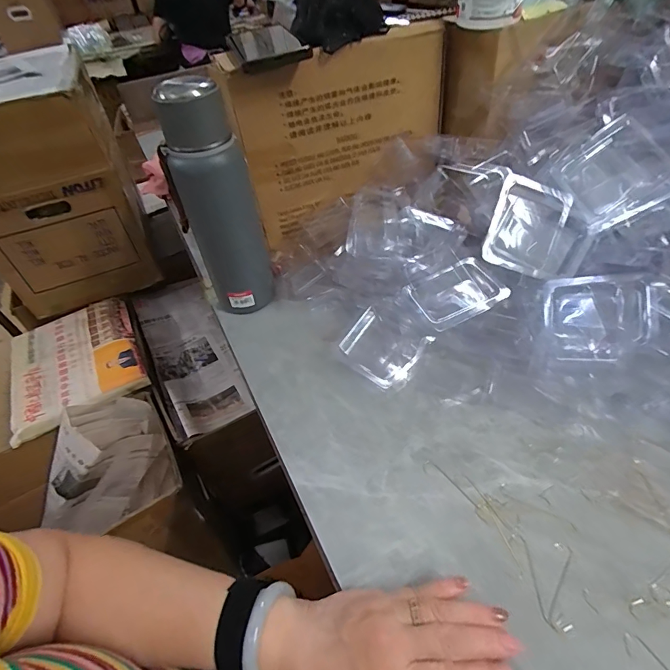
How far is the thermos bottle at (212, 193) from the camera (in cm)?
50.1
